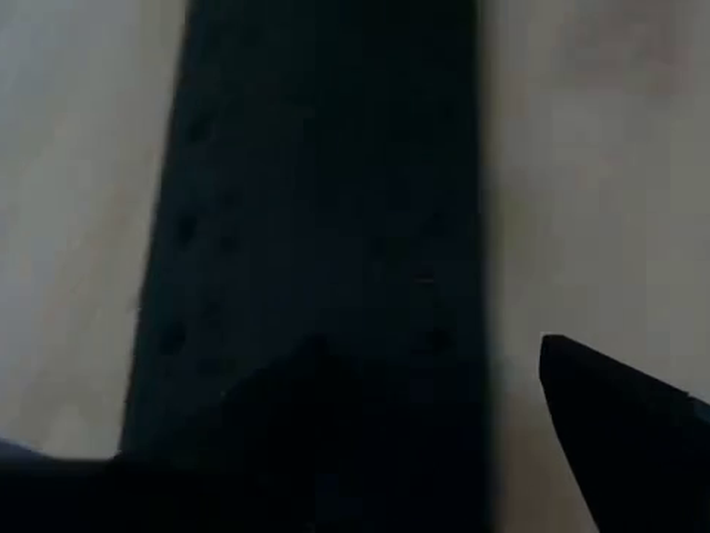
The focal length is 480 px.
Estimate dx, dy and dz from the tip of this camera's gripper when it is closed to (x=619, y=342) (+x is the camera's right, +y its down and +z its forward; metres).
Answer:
(0.060, 0.002, 0.027)

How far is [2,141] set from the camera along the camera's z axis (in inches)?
7.34

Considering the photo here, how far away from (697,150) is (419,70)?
95mm

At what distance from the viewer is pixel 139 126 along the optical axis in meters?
0.178

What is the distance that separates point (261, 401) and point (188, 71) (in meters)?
0.138

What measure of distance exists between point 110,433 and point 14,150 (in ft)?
0.368

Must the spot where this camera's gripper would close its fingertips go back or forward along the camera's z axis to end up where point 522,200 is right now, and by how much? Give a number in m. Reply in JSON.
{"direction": "forward", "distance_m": 0.042}

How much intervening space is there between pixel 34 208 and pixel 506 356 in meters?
0.169

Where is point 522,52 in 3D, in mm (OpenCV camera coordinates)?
(59, -75, 164)

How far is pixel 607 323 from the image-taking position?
0.450 ft

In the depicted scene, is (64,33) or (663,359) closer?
(663,359)

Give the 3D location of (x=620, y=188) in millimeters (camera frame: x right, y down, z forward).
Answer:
(85, -25, 147)

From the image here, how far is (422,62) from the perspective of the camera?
0.163 meters

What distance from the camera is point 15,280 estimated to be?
0.170m

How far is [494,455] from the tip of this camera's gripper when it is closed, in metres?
0.045

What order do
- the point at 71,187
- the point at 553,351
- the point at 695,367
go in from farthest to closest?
1. the point at 71,187
2. the point at 695,367
3. the point at 553,351

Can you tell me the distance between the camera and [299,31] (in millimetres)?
163

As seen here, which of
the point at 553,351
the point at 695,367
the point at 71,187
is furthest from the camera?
the point at 71,187

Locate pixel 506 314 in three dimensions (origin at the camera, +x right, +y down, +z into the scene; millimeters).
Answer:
(46, 15, 142)

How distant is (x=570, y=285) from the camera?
0.141 metres

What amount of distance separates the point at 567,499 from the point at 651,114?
0.124m

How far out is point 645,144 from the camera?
0.490 feet

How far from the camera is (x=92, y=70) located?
7.42 inches

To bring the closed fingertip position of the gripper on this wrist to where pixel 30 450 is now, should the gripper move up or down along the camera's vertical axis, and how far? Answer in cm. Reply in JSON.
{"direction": "down", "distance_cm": 3.6}

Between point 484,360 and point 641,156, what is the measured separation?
8.5cm

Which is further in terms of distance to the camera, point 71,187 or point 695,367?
point 71,187

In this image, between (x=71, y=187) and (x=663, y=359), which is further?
(x=71, y=187)
